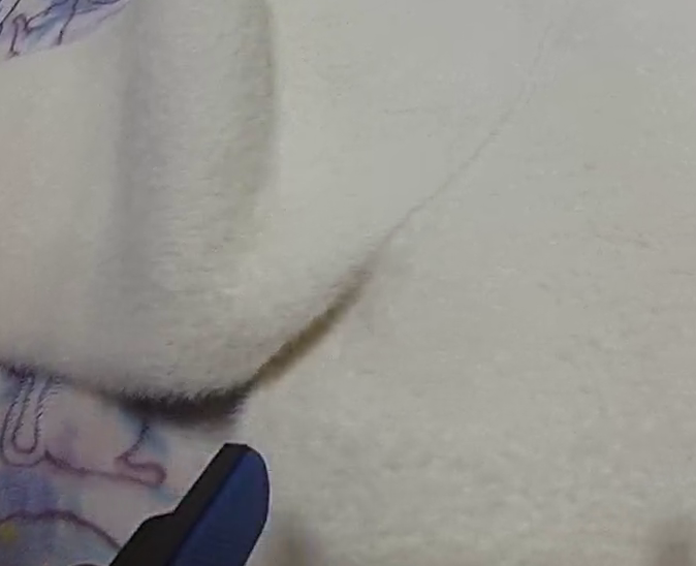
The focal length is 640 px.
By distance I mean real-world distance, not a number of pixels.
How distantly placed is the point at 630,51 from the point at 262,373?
163mm

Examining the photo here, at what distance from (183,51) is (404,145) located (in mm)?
90

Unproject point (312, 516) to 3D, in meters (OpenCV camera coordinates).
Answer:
(-0.012, 0.066, 0.172)

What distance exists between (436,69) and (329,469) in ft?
0.451

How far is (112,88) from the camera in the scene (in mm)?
284

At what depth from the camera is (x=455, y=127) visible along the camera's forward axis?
0.200 meters

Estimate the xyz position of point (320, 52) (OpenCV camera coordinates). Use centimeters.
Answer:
(-1.3, -8.7, 23.1)

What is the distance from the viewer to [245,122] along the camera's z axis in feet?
0.675

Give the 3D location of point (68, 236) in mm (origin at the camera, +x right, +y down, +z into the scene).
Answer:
(-118, -18, 246)

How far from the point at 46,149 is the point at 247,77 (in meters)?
0.138

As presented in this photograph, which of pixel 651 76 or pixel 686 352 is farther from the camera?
pixel 651 76

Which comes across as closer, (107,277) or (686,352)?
(686,352)

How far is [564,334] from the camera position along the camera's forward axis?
167 mm

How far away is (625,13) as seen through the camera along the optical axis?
7.86 inches

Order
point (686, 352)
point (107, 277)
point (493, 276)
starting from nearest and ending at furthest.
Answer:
point (686, 352) < point (493, 276) < point (107, 277)

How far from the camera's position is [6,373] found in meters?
0.241

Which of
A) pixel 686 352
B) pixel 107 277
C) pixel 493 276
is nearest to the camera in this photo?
pixel 686 352

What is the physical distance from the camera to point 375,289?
188 mm

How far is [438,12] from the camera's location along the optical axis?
0.225 m

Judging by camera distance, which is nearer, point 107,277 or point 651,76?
point 651,76

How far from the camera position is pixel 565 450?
0.157m

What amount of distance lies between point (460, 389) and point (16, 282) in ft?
0.673
